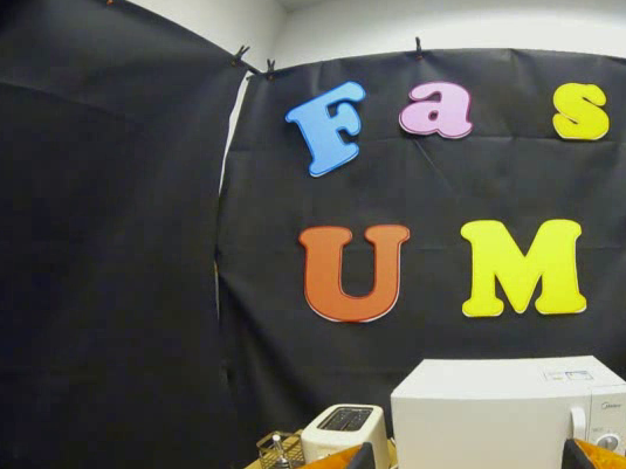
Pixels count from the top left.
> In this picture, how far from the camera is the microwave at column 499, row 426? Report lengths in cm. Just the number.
43.7
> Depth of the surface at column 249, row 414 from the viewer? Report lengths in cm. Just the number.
99.4
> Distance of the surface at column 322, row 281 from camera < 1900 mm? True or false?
True.
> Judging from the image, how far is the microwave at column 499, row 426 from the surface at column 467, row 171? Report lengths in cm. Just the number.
76.1
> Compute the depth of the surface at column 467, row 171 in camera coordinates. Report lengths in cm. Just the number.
95.6
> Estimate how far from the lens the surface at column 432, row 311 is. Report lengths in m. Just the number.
0.895
